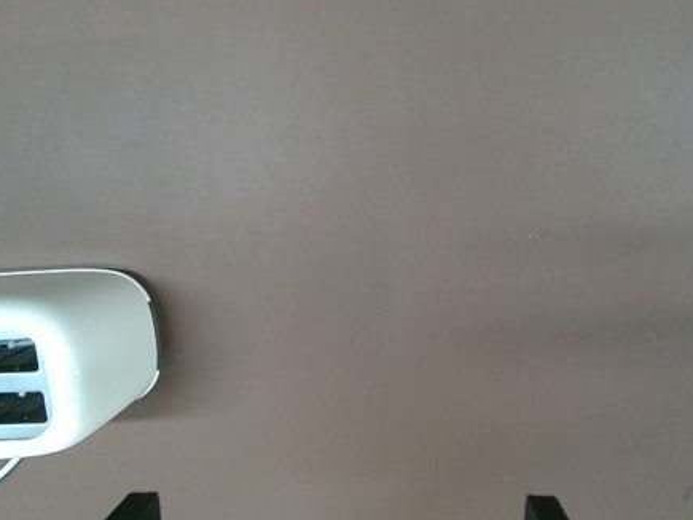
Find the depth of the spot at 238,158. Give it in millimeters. Approximately 603 mm.
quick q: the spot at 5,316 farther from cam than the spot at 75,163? Nope.
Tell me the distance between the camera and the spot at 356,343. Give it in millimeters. Approximately 616 mm.
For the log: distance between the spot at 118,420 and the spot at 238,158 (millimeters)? Approximately 300 mm.
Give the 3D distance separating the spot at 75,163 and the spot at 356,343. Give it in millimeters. Approximately 324 mm.
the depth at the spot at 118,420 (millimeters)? Approximately 648 mm.
